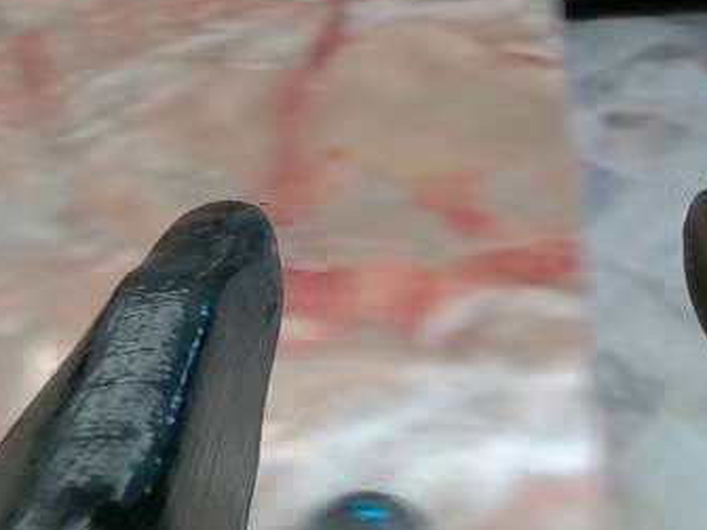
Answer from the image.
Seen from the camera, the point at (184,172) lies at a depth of 382 mm.
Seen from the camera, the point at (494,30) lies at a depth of 487 mm.
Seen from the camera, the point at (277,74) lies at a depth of 466 mm.
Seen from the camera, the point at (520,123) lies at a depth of 383 mm.
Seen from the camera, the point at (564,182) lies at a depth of 336 mm.
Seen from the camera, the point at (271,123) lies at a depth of 414 mm.
